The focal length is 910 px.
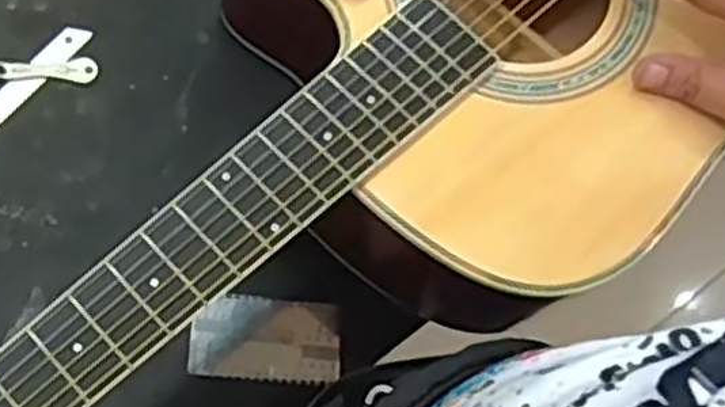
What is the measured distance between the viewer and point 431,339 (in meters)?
0.551

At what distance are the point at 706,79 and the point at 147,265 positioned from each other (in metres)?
0.290

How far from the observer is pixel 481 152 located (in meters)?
0.497

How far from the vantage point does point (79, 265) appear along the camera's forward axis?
539 millimetres

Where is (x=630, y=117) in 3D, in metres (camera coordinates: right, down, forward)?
(0.132, -0.044, 0.509)

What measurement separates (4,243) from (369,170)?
0.771 ft

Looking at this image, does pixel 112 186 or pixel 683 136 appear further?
pixel 112 186

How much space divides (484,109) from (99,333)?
23.0 centimetres

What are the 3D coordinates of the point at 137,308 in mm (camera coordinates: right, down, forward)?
(-108, 51, 424)

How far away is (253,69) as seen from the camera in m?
0.610

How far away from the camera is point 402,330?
0.567 meters

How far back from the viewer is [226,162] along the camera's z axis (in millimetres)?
457

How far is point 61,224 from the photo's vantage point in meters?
0.547

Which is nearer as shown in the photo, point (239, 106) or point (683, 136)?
point (683, 136)

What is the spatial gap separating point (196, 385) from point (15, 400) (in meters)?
0.146

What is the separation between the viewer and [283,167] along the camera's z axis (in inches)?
18.10

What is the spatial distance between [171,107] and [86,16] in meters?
0.088

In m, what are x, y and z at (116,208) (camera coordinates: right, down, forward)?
(-0.155, 0.003, 0.558)

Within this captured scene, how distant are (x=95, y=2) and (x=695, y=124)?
37.0 cm

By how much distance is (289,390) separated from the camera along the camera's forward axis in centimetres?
54.1
